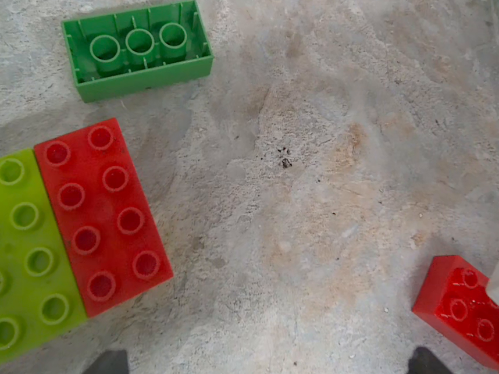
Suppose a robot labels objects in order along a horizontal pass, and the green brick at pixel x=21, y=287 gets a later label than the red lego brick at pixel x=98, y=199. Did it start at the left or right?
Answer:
right
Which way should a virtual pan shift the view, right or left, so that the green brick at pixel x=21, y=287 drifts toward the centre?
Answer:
left
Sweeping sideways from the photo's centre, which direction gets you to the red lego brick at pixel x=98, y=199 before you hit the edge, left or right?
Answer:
left
